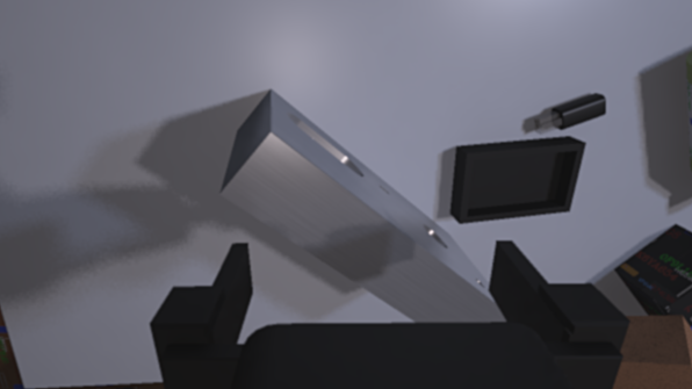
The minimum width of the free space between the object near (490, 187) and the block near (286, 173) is 0.5 inches.
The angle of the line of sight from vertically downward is 27°.
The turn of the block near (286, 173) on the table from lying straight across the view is 42°.
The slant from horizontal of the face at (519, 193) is 0°.
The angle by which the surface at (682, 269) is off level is 90°.
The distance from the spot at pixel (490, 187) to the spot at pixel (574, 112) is 3.0 inches.
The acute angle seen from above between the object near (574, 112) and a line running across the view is 17°.
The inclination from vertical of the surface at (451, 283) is 90°.
